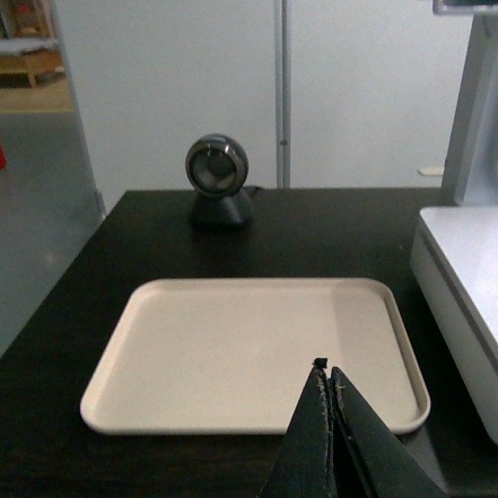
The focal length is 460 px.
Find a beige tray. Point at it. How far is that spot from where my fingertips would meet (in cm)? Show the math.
Where the fingertips would meet: pixel (323, 381), depth ≈ 10.0 cm
Beige tray: pixel (207, 356), depth ≈ 46.0 cm
Forward = object depth - fingertip depth = 46.0 - 10.0 = 36.0 cm
Right of the fingertips ≈ -8.7 cm
Down from the fingertips ≈ 5.6 cm
Straight-line distance = √(forward² + right² + down²) = √(36.0² + (-8.7)² + 5.6²) = 37.5 cm
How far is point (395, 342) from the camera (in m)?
0.47
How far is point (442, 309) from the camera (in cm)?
45.4
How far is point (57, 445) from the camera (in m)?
0.38
